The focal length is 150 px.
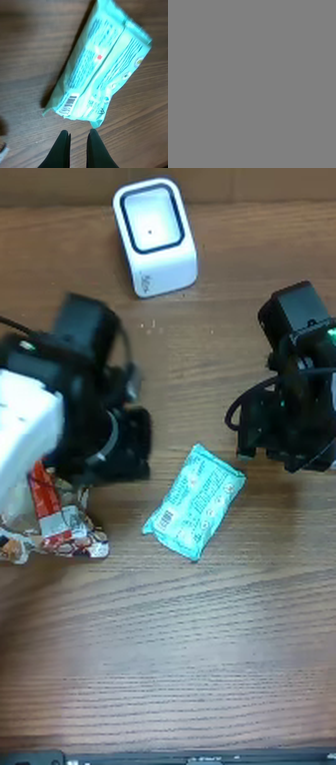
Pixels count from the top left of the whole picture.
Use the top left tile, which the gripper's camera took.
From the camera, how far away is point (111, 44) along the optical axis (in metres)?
0.138

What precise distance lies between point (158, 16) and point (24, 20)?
0.482ft

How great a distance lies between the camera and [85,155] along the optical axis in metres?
0.064

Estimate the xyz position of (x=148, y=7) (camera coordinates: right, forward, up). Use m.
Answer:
(0.070, 0.167, 0.083)

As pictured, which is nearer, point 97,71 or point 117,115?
point 97,71

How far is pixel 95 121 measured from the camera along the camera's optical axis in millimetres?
185

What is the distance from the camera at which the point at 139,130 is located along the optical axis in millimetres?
259

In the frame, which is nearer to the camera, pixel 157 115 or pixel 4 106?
pixel 4 106

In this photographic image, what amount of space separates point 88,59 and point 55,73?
0.125 ft

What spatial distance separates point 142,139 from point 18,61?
24.5 centimetres

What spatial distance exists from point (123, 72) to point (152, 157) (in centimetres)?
25.1

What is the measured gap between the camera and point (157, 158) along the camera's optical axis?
12.98 inches

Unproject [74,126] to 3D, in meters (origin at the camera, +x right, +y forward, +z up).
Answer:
(-0.012, 0.199, -0.055)

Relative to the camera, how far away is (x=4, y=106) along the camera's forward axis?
150mm

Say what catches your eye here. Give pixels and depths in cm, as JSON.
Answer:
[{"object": "teal packet", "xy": [99, 70], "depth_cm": 14.9}, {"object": "small barcode", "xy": [69, 103], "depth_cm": 15.7}]

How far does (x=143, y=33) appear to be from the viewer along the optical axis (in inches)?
5.69

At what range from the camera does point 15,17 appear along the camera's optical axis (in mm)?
122

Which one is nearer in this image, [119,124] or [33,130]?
[33,130]
